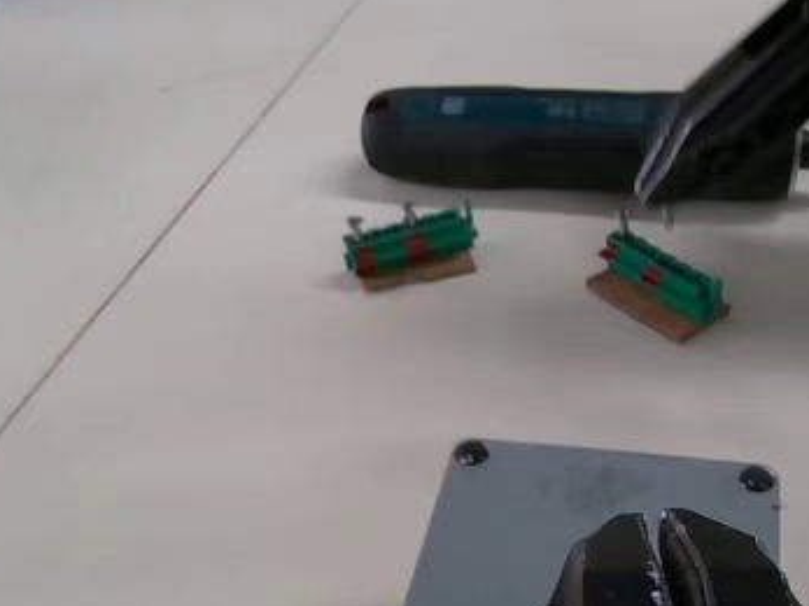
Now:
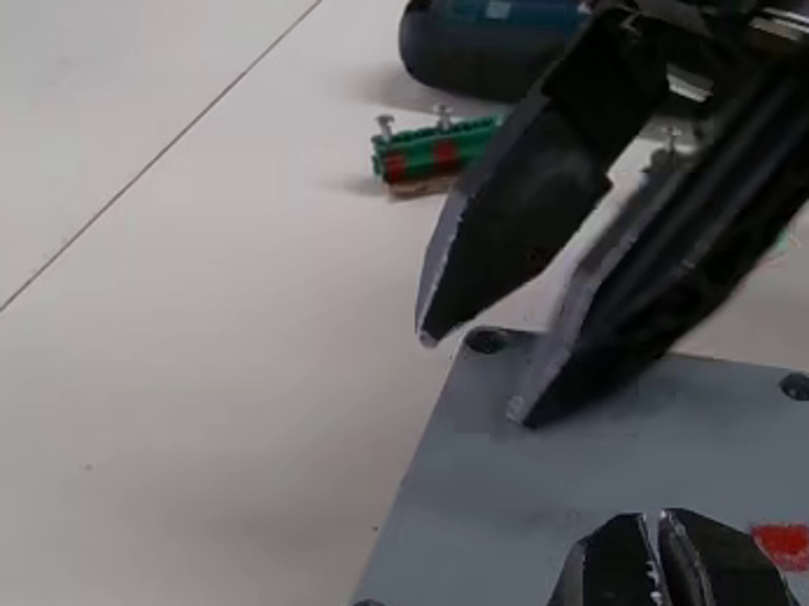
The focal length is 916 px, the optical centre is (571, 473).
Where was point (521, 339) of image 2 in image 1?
[503, 448]
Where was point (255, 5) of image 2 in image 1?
[218, 105]
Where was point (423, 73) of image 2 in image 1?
[387, 168]
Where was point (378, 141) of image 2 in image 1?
[349, 240]
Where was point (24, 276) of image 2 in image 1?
[20, 392]
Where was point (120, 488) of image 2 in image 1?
[133, 597]
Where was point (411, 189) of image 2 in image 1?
[385, 284]
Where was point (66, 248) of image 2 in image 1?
[58, 361]
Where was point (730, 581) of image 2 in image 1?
on the gripper
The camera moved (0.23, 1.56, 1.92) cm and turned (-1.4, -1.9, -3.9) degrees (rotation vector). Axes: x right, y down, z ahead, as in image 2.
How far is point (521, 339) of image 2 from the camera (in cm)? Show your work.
Same point in image 1: (503, 448)
Lens distortion: small
Corrected for the turn = (503, 448) rotated by (1.4, 1.9, 3.9) degrees = (536, 422)
Parallax in y = 422 − 339 = 83 px
Pixels from centre = 422 − 473 = -51 px
Depth = (focal length × move down − pixels from centre × move ahead) / parallax = (916 × 1.56 − (-51) × 1.92) / 83 = (1428.96 − (-97.92)) / 83 = 1526.88 / 83 = 18.4 cm
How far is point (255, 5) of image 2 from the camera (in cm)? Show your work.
Same point in image 1: (218, 105)
Lens distortion: too large to triangulate
Depth ≈ 39.3 cm
